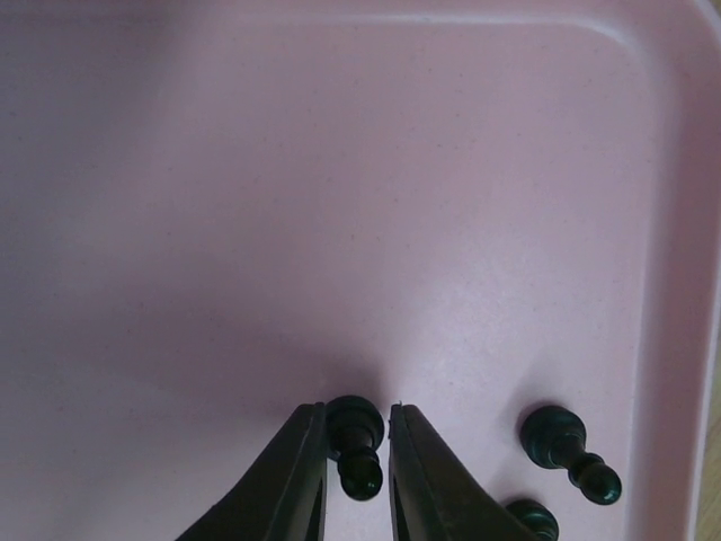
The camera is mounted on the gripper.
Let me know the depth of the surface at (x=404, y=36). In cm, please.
8.9 centimeters
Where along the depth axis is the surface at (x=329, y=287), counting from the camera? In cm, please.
9.7 centimeters
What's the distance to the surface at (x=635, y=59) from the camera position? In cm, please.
9.7 centimeters
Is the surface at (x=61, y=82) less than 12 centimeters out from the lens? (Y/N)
Y
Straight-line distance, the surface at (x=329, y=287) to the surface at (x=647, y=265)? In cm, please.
7.8 centimeters
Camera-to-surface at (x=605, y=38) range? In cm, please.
9.5 centimeters
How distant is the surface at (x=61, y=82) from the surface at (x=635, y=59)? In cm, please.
11.9 centimeters
